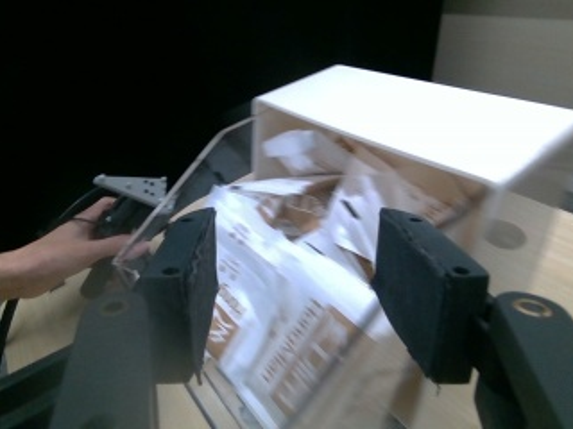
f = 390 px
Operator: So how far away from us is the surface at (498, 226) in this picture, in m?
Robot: 0.138 metres
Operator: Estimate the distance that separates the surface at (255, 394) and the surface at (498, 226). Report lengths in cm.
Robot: 11.0 centimetres
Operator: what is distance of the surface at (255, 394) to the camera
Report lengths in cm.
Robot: 15.4 centimetres
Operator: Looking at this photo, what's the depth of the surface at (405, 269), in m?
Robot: 0.085 metres
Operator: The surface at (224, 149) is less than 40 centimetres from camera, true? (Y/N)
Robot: Y
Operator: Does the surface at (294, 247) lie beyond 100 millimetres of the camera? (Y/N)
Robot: Y
